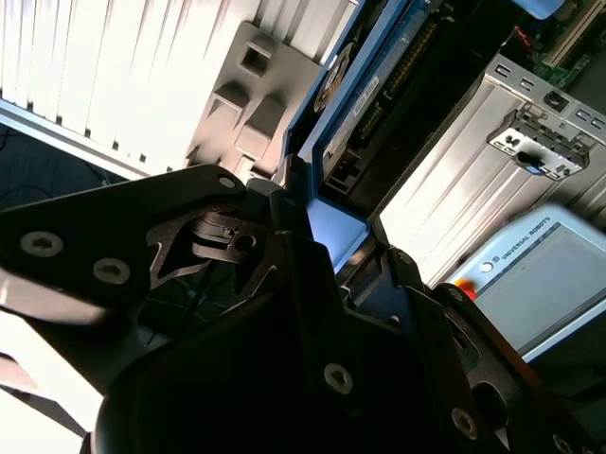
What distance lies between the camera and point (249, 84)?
45.4 cm

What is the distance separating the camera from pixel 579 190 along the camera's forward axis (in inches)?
19.77

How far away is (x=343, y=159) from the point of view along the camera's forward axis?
0.135 meters

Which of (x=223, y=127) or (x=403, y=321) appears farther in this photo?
(x=223, y=127)

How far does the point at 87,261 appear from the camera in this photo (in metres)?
0.068

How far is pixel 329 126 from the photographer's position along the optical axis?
0.507 feet

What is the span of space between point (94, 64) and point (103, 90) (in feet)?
0.102

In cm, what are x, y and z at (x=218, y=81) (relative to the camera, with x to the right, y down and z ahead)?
(-10.1, -17.4, 45.3)

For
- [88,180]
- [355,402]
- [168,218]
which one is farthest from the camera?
[88,180]

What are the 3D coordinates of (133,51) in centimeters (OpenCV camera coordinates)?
(-20.5, -21.1, 45.2)

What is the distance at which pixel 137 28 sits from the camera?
438 millimetres

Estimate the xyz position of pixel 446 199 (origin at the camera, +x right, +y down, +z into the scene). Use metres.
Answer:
(0.204, -0.036, 0.526)

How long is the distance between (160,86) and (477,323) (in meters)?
0.473

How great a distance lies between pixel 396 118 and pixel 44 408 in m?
0.518

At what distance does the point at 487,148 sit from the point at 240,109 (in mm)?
318

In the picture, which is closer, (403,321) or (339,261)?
(403,321)

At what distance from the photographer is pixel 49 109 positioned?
1.635ft

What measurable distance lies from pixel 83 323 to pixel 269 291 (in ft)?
0.128

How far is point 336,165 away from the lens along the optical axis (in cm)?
13.6

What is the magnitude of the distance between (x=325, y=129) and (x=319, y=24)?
0.325 metres

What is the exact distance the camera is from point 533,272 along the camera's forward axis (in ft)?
1.780

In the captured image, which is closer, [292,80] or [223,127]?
[292,80]

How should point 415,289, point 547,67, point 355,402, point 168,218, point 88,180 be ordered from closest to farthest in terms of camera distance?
point 355,402 → point 168,218 → point 415,289 → point 547,67 → point 88,180
